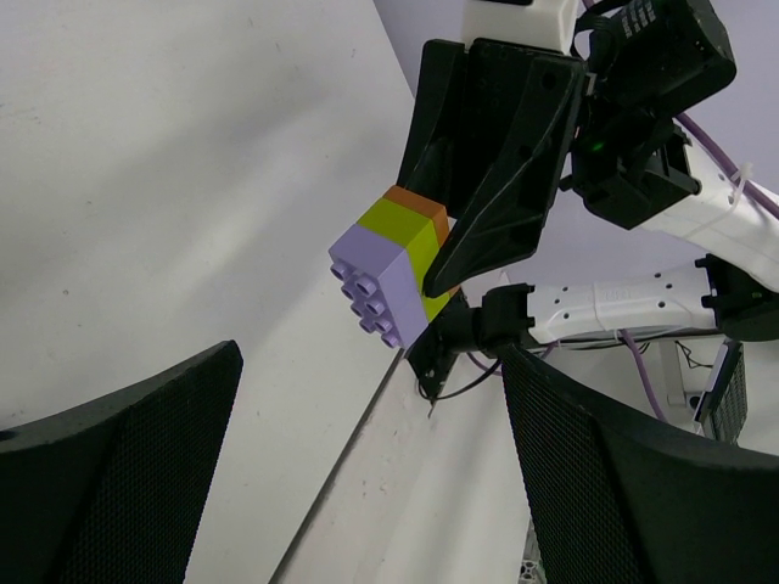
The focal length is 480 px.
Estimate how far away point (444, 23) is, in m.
0.705
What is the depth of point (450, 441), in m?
0.700
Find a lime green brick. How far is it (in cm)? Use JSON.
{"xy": [398, 224], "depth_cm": 21.2}
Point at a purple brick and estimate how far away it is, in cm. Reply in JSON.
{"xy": [371, 267], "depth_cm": 20.2}
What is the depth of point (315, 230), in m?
0.518
